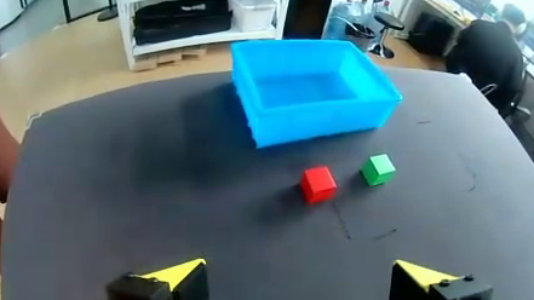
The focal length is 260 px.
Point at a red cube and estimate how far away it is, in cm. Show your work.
Position in the image: (317, 184)
Opposite edges: (301, 189), (334, 179)
Size in pixels = sqrt((334 - 301)^2 + (189 - 179)^2) = 34 px
Real size ≈ 4.0 cm
Distance = focal length * real size / size in pixels = 260 * 4.0 / 34 = 30.6 cm
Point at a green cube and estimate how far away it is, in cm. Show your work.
Position in the image: (377, 171)
Opposite edges: (364, 178), (390, 162)
Size in pixels = sqrt((390 - 364)^2 + (178 - 162)^2) = 31 px
Real size ≈ 4.1 cm
Distance = focal length * real size / size in pixels = 260 * 4.1 / 31 = 34.4 cm
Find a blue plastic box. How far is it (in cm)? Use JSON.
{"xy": [304, 90], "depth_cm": 41.8}
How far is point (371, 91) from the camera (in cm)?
40.7
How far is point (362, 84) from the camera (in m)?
0.42
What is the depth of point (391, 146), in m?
0.39
